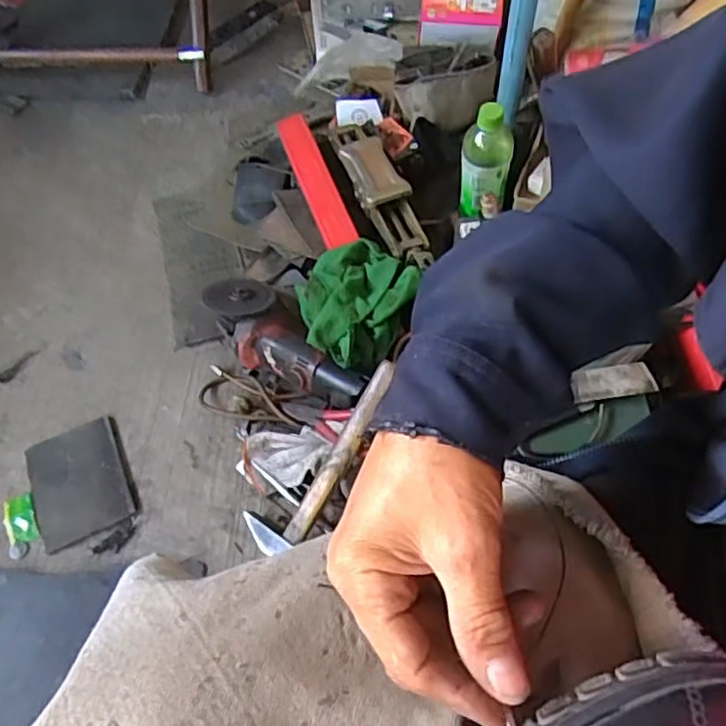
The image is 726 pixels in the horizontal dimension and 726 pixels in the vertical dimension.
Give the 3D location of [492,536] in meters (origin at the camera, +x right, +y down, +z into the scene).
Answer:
(0.050, 0.068, 0.251)

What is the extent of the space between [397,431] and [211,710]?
0.133 m

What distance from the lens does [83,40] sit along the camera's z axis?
1.191 m

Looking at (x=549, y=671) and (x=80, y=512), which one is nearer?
(x=549, y=671)

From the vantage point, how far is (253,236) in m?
0.938

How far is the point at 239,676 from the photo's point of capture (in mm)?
267

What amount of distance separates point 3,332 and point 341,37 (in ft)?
2.371

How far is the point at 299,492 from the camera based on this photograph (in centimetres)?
76.1

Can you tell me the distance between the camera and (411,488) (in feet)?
0.848

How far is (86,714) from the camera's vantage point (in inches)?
10.40

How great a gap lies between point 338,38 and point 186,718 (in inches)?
42.78

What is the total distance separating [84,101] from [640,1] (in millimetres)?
869

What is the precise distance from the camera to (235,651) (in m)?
0.276

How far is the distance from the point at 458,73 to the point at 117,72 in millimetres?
582

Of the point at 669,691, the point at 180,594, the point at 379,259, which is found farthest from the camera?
the point at 379,259

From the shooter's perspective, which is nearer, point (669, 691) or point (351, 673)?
point (669, 691)

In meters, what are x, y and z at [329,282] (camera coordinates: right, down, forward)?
(-0.041, -0.099, 0.793)

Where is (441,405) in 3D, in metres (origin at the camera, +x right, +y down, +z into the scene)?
(0.033, 0.018, 0.268)

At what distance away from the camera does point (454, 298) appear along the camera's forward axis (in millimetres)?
292

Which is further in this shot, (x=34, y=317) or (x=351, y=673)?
(x=34, y=317)

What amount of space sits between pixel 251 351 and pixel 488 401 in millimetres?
568

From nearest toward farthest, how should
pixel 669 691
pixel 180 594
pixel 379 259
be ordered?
pixel 669 691, pixel 180 594, pixel 379 259

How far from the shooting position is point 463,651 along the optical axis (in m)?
0.250
